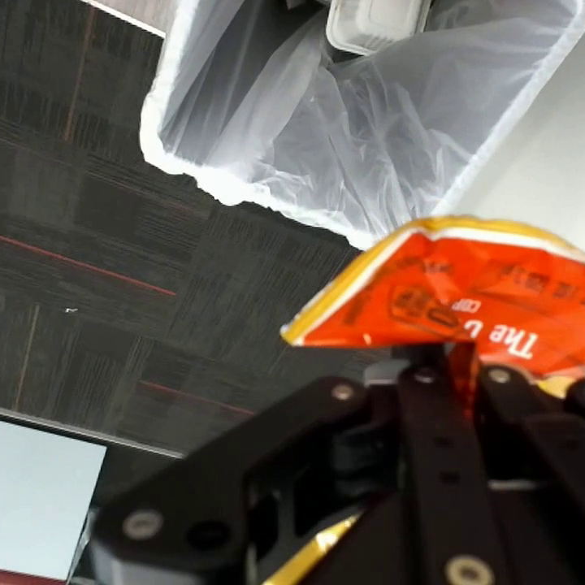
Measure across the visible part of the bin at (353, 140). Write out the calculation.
Real span ≈ 41.0 cm
Opposite edges: (141, 124), (515, 124)
Span in pixels = 515 - 141 = 374 px
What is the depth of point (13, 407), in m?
2.214
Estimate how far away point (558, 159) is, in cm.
96.4
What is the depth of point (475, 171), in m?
0.691
